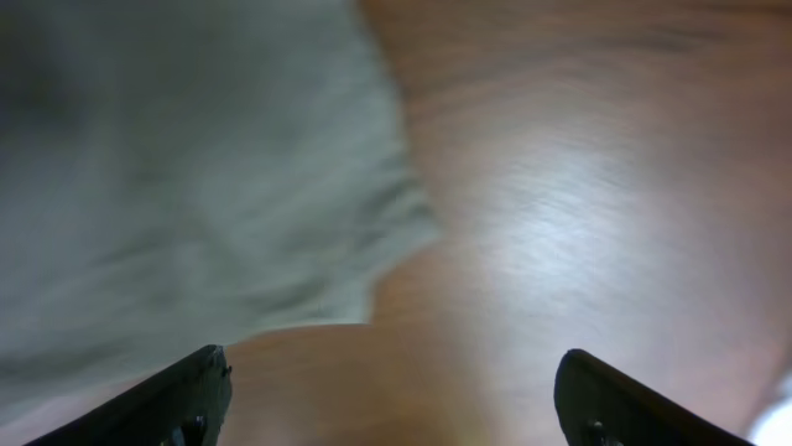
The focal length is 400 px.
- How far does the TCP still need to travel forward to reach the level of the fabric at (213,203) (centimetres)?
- Around 9.1 centimetres forward.
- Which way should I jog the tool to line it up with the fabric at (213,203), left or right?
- From what I can see, left.
